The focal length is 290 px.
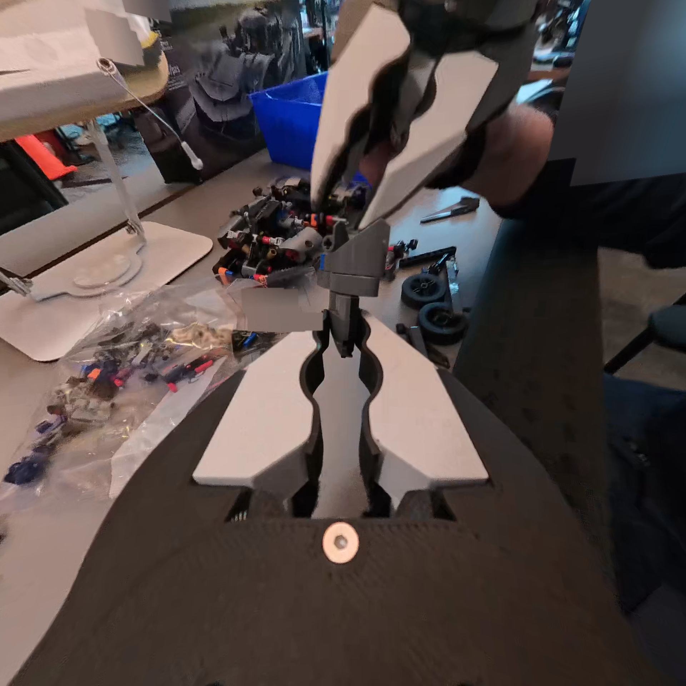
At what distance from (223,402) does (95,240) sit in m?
0.492

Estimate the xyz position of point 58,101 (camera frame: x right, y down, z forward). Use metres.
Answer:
(-0.229, -0.194, 0.231)

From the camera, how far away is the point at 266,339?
10.63 inches

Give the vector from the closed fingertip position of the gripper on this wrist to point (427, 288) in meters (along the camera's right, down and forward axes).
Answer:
(0.082, -0.038, 0.130)

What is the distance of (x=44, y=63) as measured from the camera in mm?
224

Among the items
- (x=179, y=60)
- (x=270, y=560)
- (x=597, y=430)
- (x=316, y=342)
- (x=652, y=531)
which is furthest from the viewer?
(x=179, y=60)

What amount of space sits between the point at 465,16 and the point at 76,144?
4.458m

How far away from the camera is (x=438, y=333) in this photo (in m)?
0.244

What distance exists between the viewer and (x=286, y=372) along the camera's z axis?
9.3 cm

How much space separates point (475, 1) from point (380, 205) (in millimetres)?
111

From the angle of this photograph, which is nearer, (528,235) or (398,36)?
(398,36)

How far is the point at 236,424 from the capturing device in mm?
75

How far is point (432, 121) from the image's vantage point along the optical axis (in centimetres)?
12.6

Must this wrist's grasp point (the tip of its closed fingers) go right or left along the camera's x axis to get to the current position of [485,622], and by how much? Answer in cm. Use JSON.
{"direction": "right", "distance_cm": 2.0}

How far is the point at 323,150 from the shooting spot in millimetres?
125

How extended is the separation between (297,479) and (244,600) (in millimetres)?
29

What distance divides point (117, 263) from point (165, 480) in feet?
1.301

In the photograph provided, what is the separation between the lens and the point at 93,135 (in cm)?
28.2

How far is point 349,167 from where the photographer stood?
0.163m

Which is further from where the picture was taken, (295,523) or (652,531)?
(652,531)

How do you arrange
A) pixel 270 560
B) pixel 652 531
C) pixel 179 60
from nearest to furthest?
pixel 270 560 < pixel 652 531 < pixel 179 60

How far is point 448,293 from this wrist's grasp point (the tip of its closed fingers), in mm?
179

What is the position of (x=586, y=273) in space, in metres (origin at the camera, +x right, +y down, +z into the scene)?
(0.231, -0.066, 0.273)

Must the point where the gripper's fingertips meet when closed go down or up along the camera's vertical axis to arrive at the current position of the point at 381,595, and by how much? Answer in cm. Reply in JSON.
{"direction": "down", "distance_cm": 5.3}

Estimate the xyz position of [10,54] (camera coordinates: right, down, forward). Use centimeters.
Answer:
(-24.6, -21.3, 21.3)

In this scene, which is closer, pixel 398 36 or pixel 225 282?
pixel 398 36

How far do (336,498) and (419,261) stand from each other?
0.257 m
